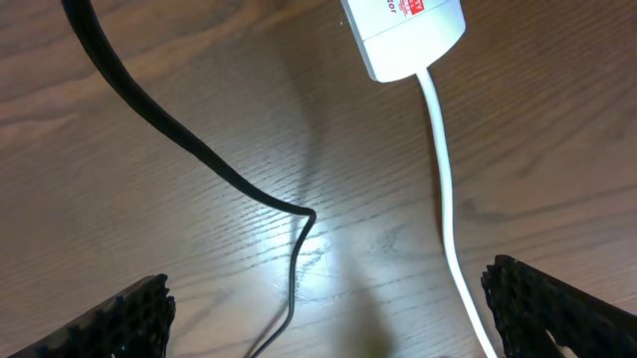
Prompt: How far left or right of the fingertips is the white adapter at <408, 30>?
Response: 2 in right

Prompt: How far forward of the tool tip is the white adapter at <408, 30>, along the tool axis?
Response: 5 in

Prompt: What vertical correction in the tool frame aligns the tool tip with the white adapter at <408, 30>?
Response: 3 in up

